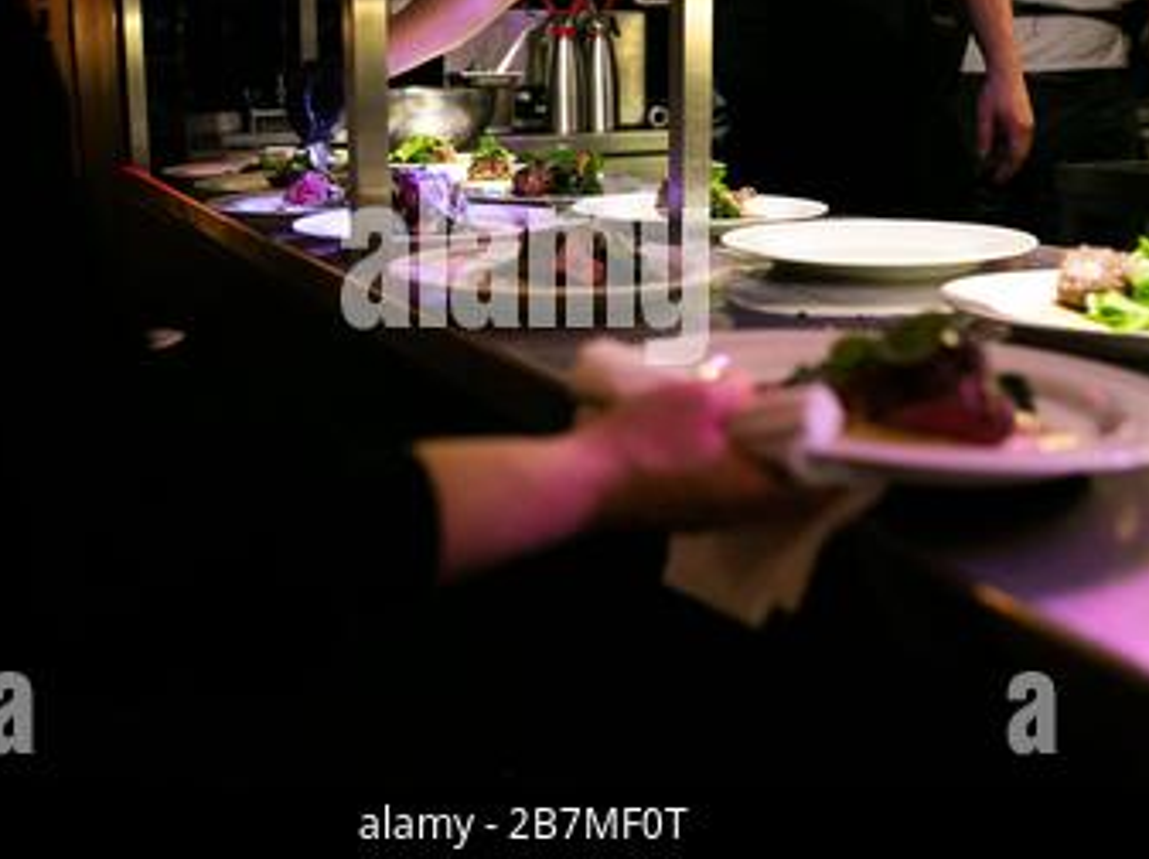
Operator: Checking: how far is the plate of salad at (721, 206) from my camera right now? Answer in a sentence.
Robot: I'd say 2.39 meters.
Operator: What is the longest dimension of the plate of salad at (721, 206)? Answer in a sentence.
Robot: My estimate is 0.27 meters.
